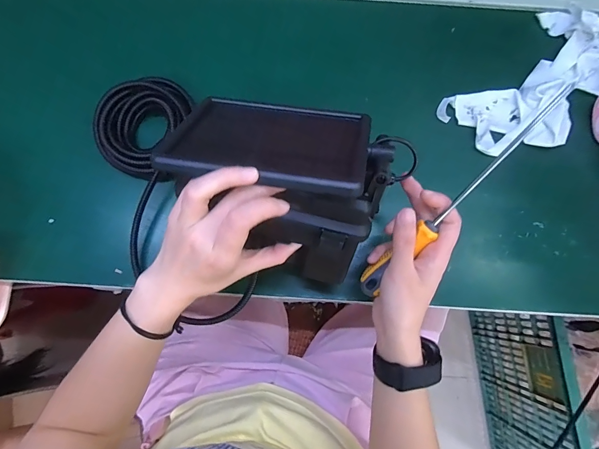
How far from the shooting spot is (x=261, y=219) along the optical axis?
25.1 cm

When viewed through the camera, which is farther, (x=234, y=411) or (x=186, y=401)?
(x=186, y=401)

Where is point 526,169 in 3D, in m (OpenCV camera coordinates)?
(0.276, -0.066, 0.420)

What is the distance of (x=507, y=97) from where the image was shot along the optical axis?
435 mm

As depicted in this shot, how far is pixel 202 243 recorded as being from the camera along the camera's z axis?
10.44 inches

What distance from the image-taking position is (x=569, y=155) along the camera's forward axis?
42.1cm

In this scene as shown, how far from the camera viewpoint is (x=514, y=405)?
0.867 m

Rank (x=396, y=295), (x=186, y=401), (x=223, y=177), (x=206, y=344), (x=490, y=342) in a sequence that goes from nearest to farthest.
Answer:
(x=223, y=177)
(x=396, y=295)
(x=186, y=401)
(x=206, y=344)
(x=490, y=342)

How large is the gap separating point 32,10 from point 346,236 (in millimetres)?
703

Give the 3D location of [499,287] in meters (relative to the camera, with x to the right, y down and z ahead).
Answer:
(0.238, 0.076, 0.408)

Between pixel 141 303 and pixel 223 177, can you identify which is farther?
pixel 141 303

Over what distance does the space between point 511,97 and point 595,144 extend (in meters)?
0.116

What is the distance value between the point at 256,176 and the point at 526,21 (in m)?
0.458

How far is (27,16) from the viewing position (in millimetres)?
635

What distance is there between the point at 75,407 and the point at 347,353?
0.357 meters

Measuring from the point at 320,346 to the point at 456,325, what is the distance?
2.187 ft

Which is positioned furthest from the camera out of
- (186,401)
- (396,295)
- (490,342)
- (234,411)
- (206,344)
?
(490,342)

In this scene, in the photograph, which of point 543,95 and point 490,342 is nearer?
point 543,95

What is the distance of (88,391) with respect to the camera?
1.087 ft

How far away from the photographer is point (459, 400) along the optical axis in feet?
3.296

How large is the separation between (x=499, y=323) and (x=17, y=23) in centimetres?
123.4

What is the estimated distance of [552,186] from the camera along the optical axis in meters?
0.418

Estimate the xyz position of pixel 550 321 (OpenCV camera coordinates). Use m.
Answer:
(0.515, 0.200, 0.697)
